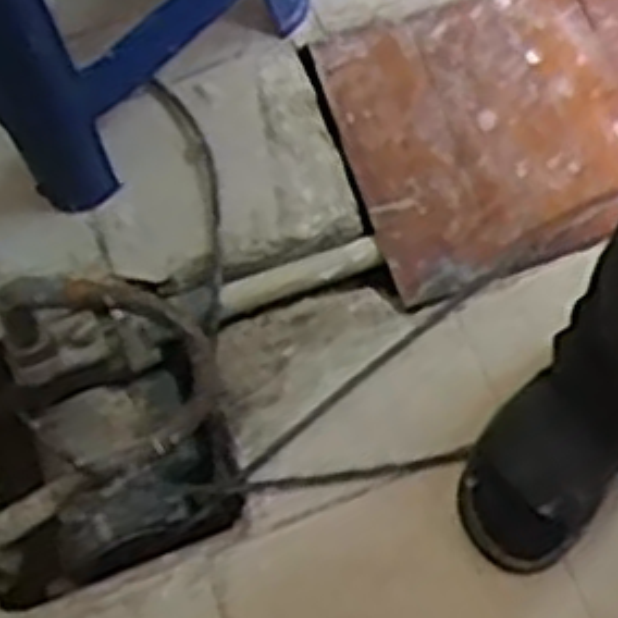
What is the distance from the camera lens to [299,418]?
123.4 cm

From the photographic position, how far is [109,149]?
1.312 m

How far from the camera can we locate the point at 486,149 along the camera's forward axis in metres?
1.358

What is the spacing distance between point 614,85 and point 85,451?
2.170ft

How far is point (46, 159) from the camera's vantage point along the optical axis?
1295 millimetres

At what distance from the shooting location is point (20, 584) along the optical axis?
48.92 inches

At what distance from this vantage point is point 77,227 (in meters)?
1.312

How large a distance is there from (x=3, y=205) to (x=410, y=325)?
1.381ft

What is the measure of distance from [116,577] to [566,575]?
1.296 feet

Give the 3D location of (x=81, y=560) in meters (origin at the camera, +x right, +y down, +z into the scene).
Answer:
(-0.204, 0.224, 1.230)

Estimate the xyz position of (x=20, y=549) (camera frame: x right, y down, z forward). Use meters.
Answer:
(-0.261, 0.216, 1.244)

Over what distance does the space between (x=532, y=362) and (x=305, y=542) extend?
10.38 inches

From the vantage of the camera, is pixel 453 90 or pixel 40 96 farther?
pixel 453 90

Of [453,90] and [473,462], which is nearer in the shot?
[473,462]

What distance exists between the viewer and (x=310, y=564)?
1189 millimetres

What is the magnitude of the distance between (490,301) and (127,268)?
0.358 m

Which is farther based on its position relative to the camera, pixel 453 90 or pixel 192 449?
pixel 453 90

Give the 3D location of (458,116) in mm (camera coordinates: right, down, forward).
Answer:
(157, -203, 1370)

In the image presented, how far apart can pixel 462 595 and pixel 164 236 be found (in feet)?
1.482

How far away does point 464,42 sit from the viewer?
55.45 inches

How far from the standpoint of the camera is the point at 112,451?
4.081 ft
